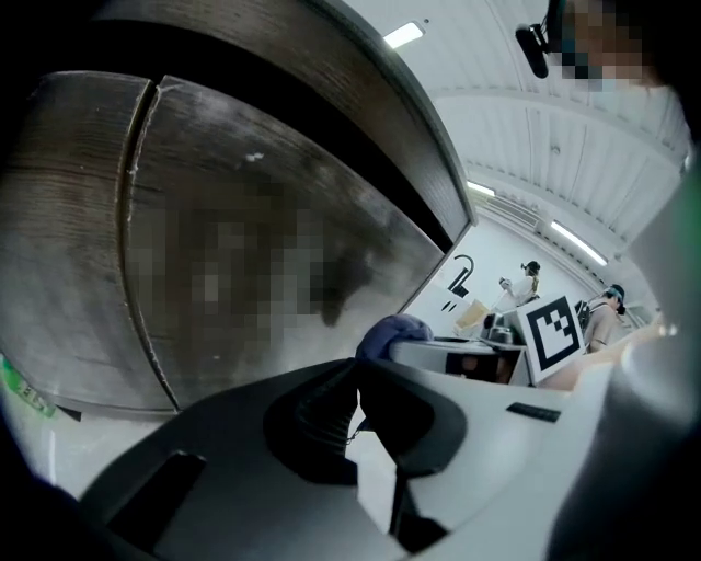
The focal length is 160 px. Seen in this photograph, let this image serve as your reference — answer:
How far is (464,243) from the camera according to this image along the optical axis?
3731 mm

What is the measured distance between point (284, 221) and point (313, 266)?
0.165 feet

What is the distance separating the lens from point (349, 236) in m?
0.15

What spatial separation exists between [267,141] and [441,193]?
0.18 metres

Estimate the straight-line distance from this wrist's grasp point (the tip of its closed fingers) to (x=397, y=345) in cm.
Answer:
6.3

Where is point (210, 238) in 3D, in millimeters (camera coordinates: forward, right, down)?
(89, -95, -28)

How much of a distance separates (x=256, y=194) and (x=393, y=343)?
0.576ft

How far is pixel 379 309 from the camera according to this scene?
0.27 m

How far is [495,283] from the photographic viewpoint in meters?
3.08

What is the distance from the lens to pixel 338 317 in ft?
0.72

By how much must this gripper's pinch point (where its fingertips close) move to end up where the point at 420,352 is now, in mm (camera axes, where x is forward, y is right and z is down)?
(34, 55, 15)

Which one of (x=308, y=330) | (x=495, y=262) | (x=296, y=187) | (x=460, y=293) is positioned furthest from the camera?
(x=495, y=262)

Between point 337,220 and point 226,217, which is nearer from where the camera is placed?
point 226,217

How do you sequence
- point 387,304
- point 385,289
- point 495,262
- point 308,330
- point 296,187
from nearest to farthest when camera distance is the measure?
point 296,187
point 308,330
point 385,289
point 387,304
point 495,262

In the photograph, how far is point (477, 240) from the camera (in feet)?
11.52

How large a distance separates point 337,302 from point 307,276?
0.06 m

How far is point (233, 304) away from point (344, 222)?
4.73 inches

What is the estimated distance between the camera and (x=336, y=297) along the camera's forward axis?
19.2 centimetres

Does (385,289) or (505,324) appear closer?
(505,324)

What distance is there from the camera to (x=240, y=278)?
11.8cm

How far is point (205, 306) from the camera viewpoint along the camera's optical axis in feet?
0.37

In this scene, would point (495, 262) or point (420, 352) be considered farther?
point (495, 262)

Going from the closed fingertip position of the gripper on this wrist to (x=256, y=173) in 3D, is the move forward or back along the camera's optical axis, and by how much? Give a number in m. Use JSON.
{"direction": "back", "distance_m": 0.027}

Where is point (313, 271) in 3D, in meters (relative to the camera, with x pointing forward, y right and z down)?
(0.153, -0.037, -0.008)

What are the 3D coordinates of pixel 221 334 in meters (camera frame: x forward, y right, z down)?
(0.137, -0.133, 0.055)

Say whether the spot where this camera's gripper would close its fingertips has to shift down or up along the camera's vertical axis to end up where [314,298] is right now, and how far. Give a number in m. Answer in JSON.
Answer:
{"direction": "up", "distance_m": 0.034}

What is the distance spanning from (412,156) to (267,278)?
6.45 inches
